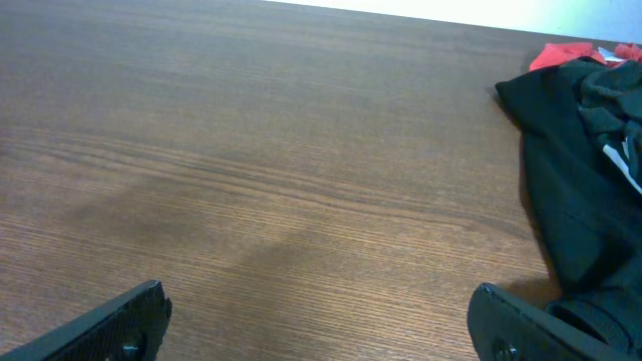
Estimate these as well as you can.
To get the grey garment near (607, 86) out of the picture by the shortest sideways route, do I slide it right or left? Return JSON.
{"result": "right"}

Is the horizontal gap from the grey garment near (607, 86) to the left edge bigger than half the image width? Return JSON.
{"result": "yes"}

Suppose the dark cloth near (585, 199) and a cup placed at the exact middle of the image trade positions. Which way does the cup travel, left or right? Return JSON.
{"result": "right"}

